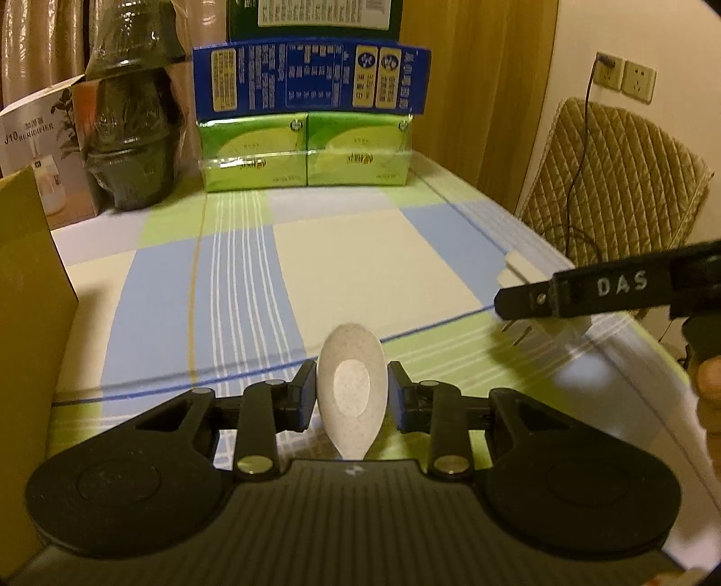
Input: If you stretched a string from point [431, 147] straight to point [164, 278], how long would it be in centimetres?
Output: 60.7cm
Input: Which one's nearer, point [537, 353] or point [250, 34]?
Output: point [537, 353]
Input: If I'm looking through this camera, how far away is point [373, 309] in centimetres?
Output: 25.1cm
